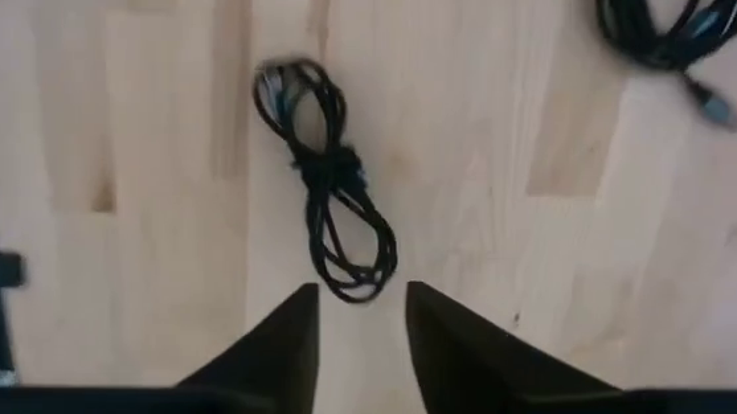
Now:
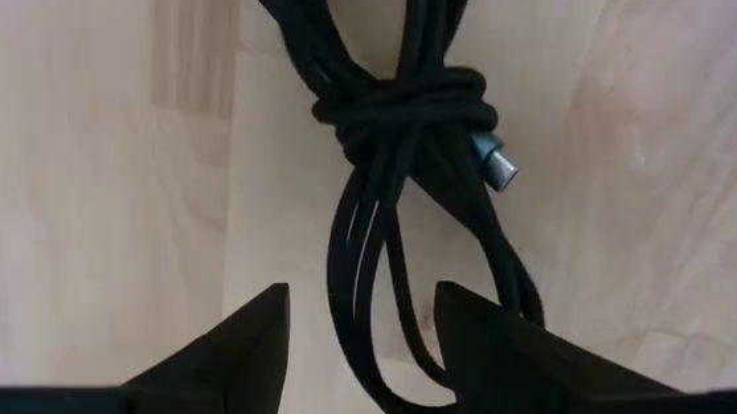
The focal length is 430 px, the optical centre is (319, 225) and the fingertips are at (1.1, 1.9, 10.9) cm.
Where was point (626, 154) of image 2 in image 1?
[417, 177]
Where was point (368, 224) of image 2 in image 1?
[317, 214]
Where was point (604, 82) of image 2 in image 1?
[401, 149]
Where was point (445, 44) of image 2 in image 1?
[337, 139]
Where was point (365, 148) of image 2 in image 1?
[315, 180]
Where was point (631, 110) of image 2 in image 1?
[415, 160]
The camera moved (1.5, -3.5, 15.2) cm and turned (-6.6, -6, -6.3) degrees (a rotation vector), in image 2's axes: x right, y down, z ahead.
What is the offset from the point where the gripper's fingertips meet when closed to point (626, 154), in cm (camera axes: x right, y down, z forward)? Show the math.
Match in image 1: (417, 177)
Lens distortion: small
Corrected for the turn = (417, 177) rotated by (6.6, 6, 6.3) degrees = (476, 138)
Disparity in x = 476 - 626 = -150 px
Pixels from centre = 476 - 319 = 157 px
Depth = (focal length × move right - pixels from centre × move ahead) / disparity = (430 × 1.5 - 157 × 15.2) / (-150) = (645 - 2386.4) / (-150) = -1741.4 / (-150) = 11.6 cm
Right of the camera = (x - centre x) × depth / focal length = (626 - 319) × 11.6 / 430 = 8.3 cm
Down from the camera = (y - centre y) × depth / focal length = (154 - 225) × 11.6 / 430 = -1.9 cm
From the fingertips = (right, down, depth) - fingertips = (8.3, -1.9, 11.6) - (1.1, 1.9, 10.9) = (7.2, -3.8, 0.7) cm
Between the fingers? no
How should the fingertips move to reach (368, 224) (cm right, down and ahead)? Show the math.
Match in image 1: (317, 214)
Lens distortion: small
Corrected for the turn = (317, 214) rotated by (6.6, 6, 6.3) degrees = (366, 166)
Disparity in y = 166 - 224 = -58 px
Pixels from centre = 166 - 225 = -59 px
Depth = (focal length × move down - pixels from centre × move ahead) / disparity = (430 × (-3.5) - (-59) × 15.2) / (-58) = (-1505 - (-896.8)) / (-58) = -608.2 / (-58) = 10.5 cm
Right of the camera = (x - centre x) × depth / focal length = (368 - 319) × 10.5 / 430 = 1.2 cm
Down from the camera = (y - centre y) × depth / focal length = (224 - 225) × 10.5 / 430 = 0.0 cm
From the fingertips = (right, down, depth) - fingertips = (1.2, 0.0, 10.5) - (1.1, 1.9, 10.9) = (0.1, -1.9, -0.4) cm
Between the fingers? no
